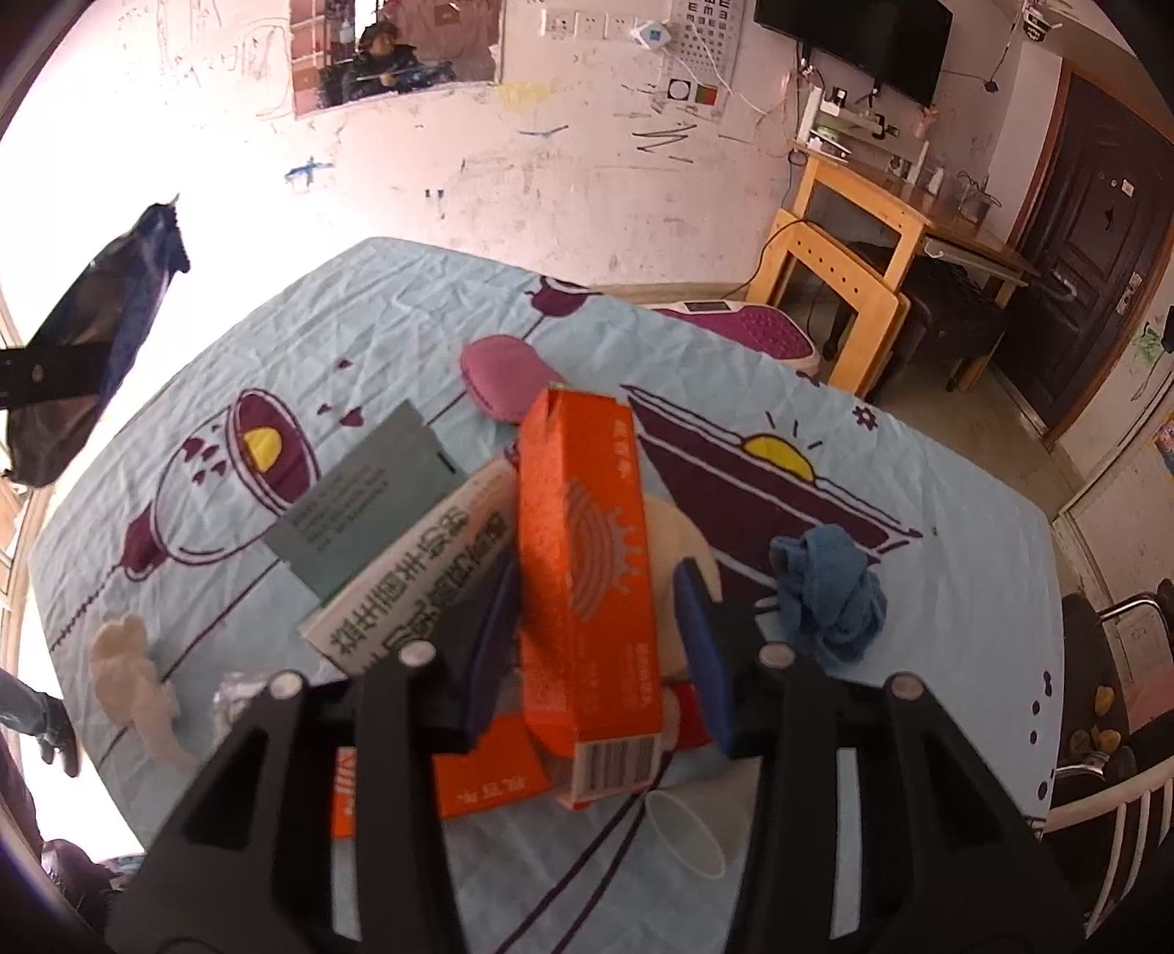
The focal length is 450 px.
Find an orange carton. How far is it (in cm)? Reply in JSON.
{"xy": [588, 614], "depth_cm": 10.1}
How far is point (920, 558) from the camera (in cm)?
17.5
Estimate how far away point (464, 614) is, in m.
0.09
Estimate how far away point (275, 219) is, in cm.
94.1
